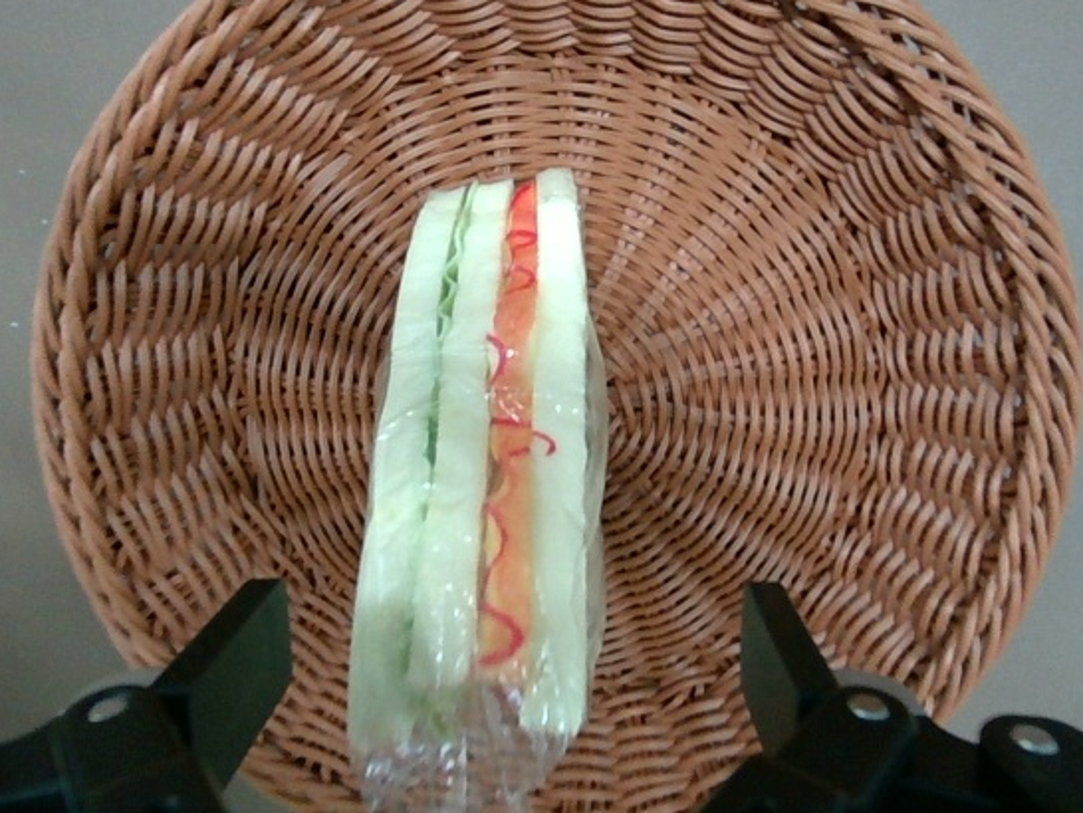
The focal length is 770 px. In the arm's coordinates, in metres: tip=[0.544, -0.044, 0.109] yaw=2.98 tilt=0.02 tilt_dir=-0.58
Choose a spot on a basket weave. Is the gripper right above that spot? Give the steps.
Basket weave: pixel (832, 318)
Spot straight below the gripper: (521, 593)
Error right in the image ≈ 0.094 m
Error up in the image ≈ 0.047 m
Image right, in the arm's axes = (cos(yaw), sin(yaw)) = (cos(2.98), sin(2.98)) = (-0.987, 0.161)
Image up, in the arm's axes = (-sin(yaw), cos(yaw)) = (-0.161, -0.987)
Move = error right × image right + error up × image up = 0.094 × (-0.987, 0.161) + 0.047 × (-0.161, -0.987) = (-0.100, -0.031) m
Target = tip + move = (0.544, -0.044) + (-0.100, -0.031) = (0.444, -0.075) m
Length of the move = √((-0.100)² + (-0.031)²) = 0.105 m
Lined up (within 0.02 m)? 0.105 ≥ 0.02, so no
